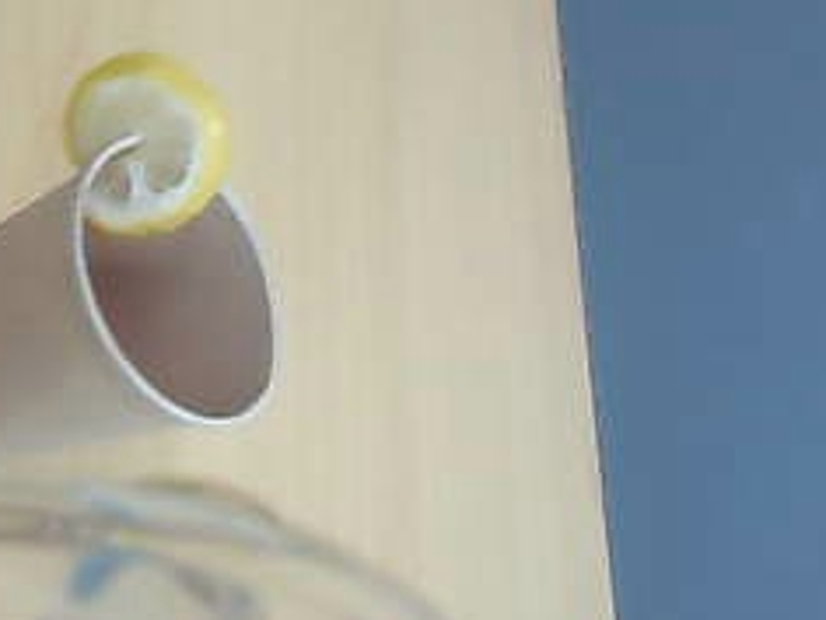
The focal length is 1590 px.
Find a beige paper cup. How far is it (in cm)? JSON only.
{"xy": [54, 334], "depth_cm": 35.8}
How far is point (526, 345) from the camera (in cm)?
75.4
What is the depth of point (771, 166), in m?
2.089
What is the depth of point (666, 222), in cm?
215.0
